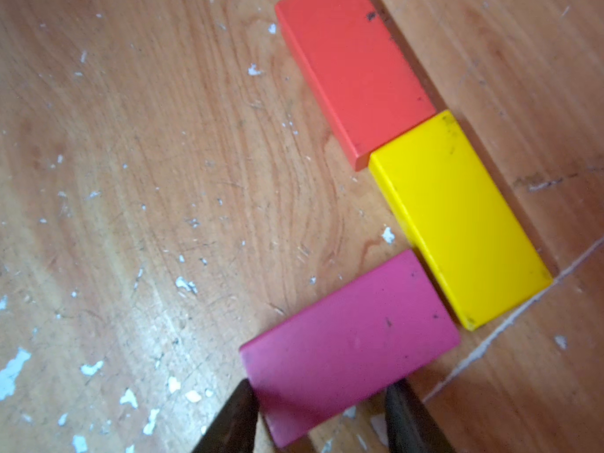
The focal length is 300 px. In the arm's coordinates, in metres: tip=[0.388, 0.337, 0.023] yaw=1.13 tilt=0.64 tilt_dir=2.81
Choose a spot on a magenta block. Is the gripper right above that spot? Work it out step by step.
Magenta block: at (350, 343)
Going straight down, the gripper lands at: (324, 396)
Error right in the picture ≈ 0.008 m
Error up in the picture ≈ 0.017 m
Picture right, in the arm's axes = (cos(yaw), sin(yaw)) = (cos(1.13), sin(1.13)) = (0.427, 0.904)
Picture up, in the arm's axes = (-sin(yaw), cos(yaw)) = (-0.904, 0.427)
Move = error right × picture right + error up × picture up = 0.008 × (0.427, 0.904) + 0.017 × (-0.904, 0.427) = (-0.012, 0.014) m
Target = tip + move = (0.388, 0.337) + (-0.012, 0.014) = (0.376, 0.351) m
Length of the move = √((-0.012)² + 0.014²) = 0.018 m
Lined up (within 0.02 m)? 0.018 < 0.02, so yes
